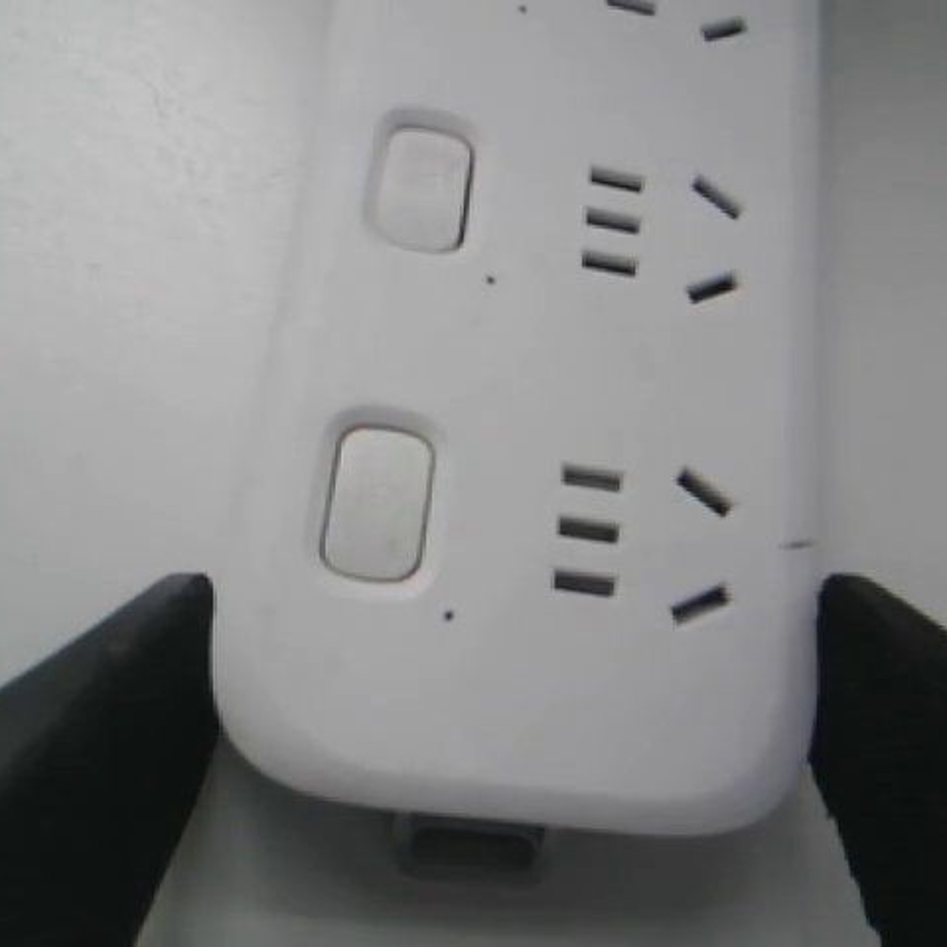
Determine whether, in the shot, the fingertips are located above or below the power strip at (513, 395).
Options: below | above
below
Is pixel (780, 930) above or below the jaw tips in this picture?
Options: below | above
below
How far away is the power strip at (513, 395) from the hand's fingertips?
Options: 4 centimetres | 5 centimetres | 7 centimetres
4 centimetres
